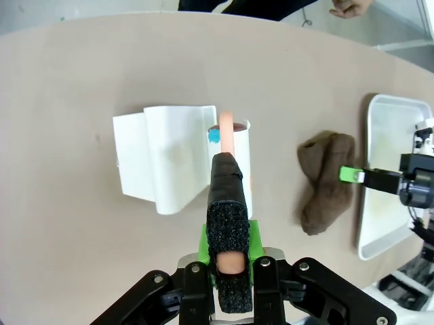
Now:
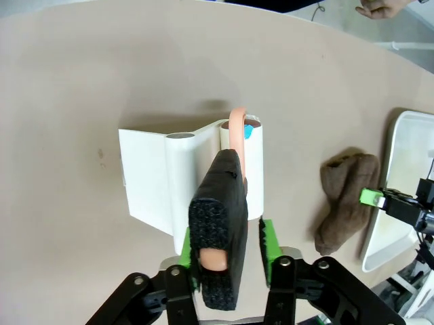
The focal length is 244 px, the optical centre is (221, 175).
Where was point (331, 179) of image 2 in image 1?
[307, 158]
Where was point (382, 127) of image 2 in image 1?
[357, 112]
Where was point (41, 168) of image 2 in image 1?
[48, 153]
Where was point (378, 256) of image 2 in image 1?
[376, 245]
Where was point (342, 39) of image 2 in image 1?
[304, 34]
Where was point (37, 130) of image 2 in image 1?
[46, 121]
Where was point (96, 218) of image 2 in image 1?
[94, 197]
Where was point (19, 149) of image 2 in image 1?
[30, 138]
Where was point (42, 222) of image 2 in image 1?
[46, 203]
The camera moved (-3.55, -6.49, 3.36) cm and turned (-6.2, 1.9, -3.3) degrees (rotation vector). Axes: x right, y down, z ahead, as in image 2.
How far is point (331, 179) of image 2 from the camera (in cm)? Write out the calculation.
Same point in image 1: (307, 158)
Lens distortion: too large to triangulate
Depth ≈ 34.7 cm
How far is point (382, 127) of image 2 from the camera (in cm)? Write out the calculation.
Same point in image 1: (357, 112)
Lens distortion: too large to triangulate
Depth ≈ 37.6 cm
